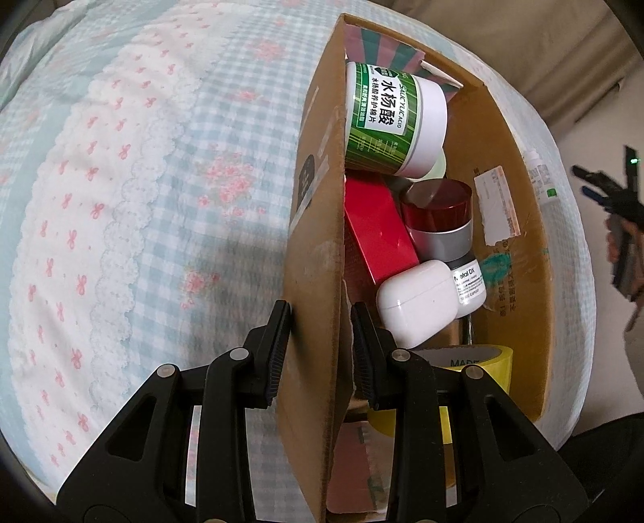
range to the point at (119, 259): 13.1 cm
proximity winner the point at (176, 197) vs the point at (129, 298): The point at (129, 298)
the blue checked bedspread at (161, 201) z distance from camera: 15.0 cm
